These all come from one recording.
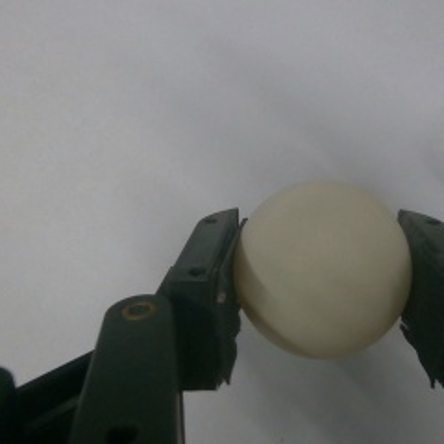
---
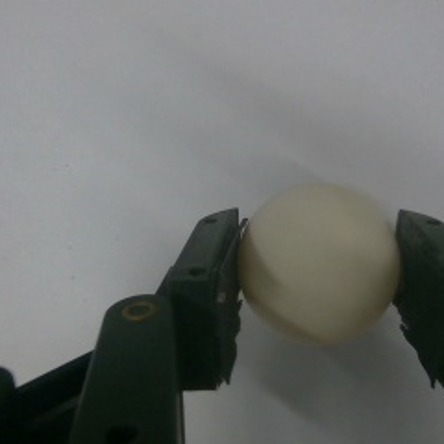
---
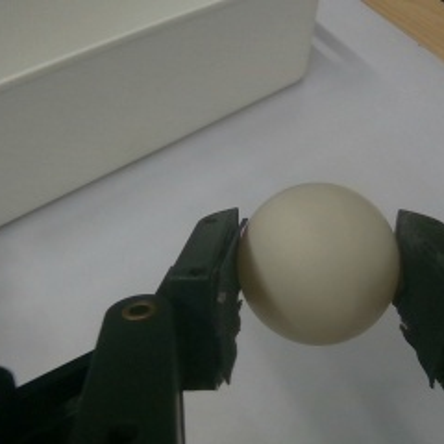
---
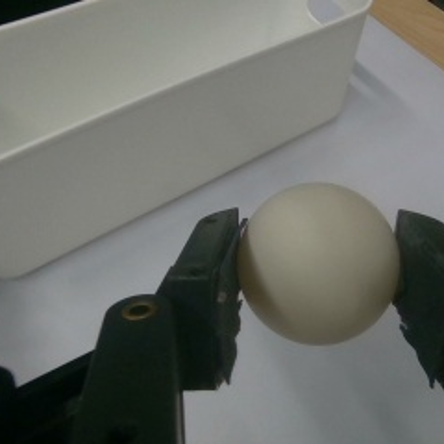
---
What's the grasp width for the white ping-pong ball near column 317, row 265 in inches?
The white ping-pong ball near column 317, row 265: about 1.5 in.

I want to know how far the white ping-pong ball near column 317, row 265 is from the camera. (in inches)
3.5 in.

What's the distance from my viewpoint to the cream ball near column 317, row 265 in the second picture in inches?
Maybe 3.5 in.

